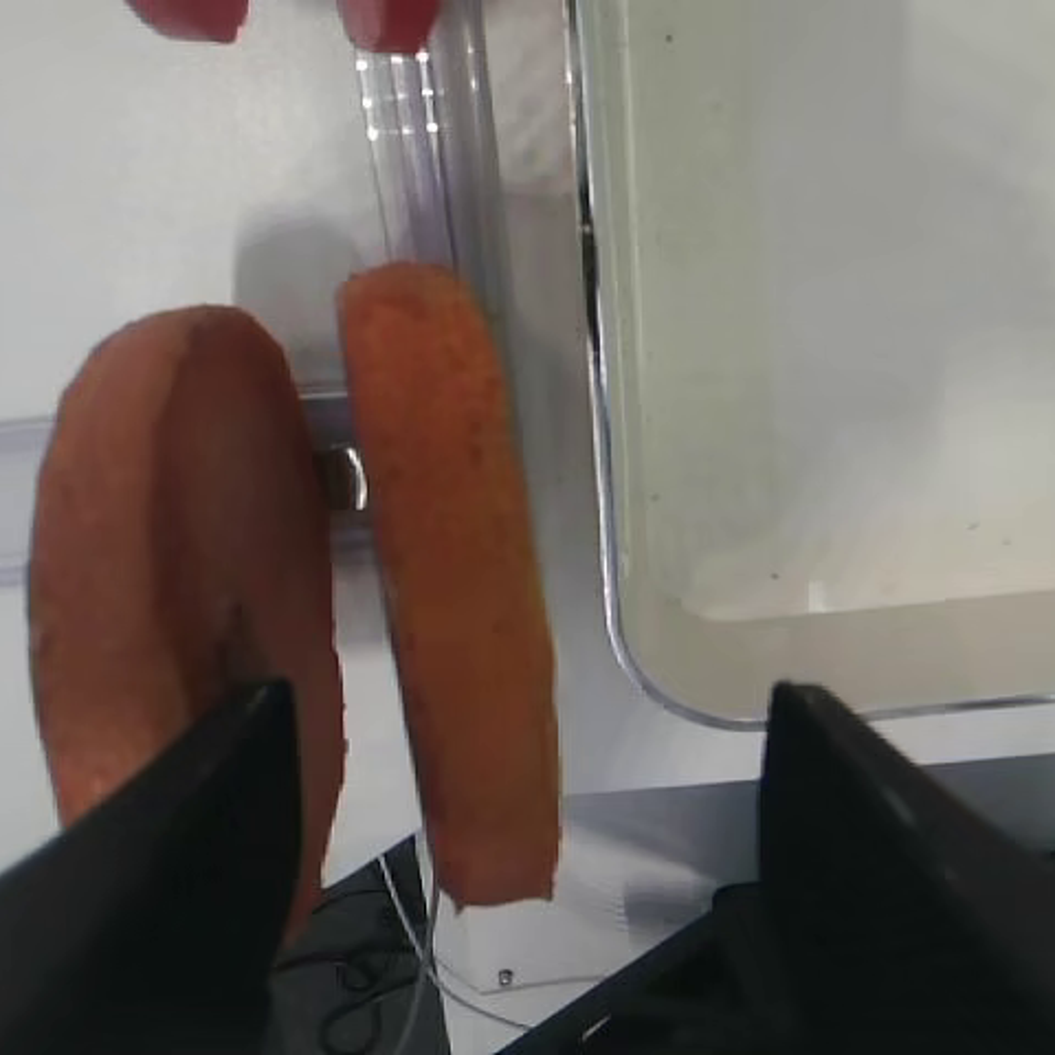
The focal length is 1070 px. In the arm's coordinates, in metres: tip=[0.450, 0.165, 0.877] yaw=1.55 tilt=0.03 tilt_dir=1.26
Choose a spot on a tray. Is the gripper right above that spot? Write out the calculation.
Tray: pixel (618, 548)
Spot straight below the gripper: (534, 721)
Gap right in the image ~ 0.020 m
Gap up in the image ~ -0.020 m, ignoring height (the point only appears above the landing spot because of the viewpoint)
Image right, in the arm's axes = (cos(yaw), sin(yaw)) = (cos(1.55), sin(1.55)) = (0.021, 1.000)
Image up, in the arm's axes = (-sin(yaw), cos(yaw)) = (-1.000, 0.021)
Move = gap right * image right + gap up * image up = 0.020 * (0.021, 1.000) + (-0.020) * (-1.000, 0.021) = (0.020, 0.020) m
Goal = tip + move = (0.450, 0.165) + (0.020, 0.020) = (0.470, 0.185) m
Distance to move = sqrt(0.020**2 + 0.020**2) = 0.028 m
Lined up (within 0.02 m)? 0.028 >= 0.02, so no
